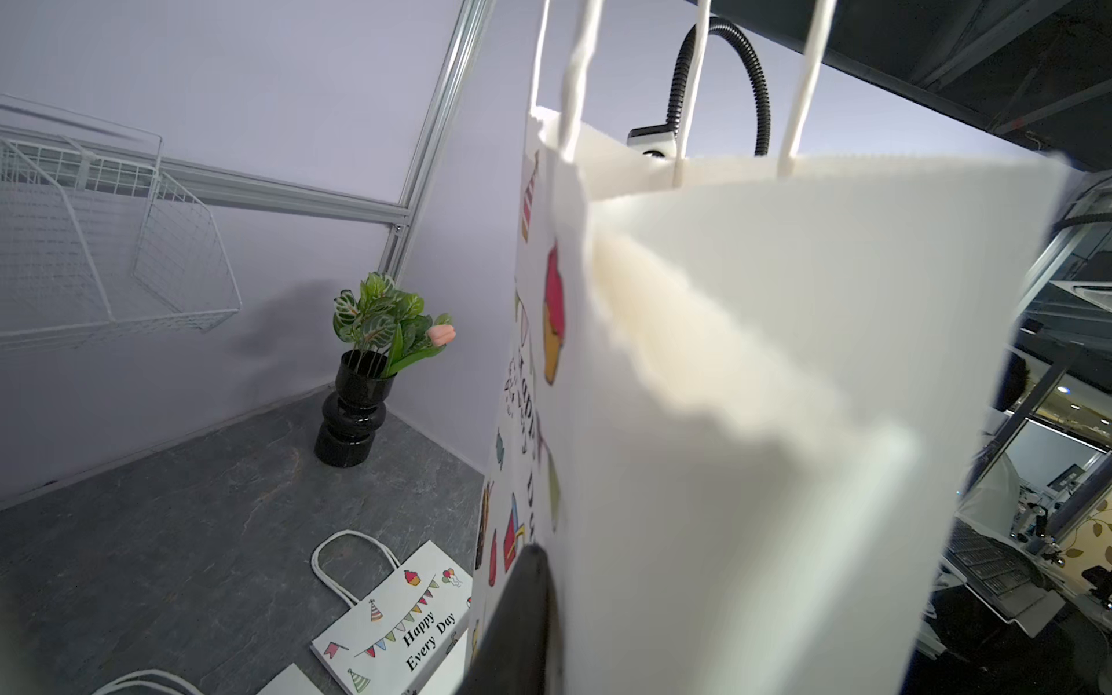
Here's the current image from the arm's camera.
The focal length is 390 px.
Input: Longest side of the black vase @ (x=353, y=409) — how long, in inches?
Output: 7.6
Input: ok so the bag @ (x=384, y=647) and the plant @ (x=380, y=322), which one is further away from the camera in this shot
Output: plant
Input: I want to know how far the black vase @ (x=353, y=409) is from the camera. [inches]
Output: 26.2
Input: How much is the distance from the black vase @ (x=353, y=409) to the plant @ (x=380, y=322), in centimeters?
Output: 14.7
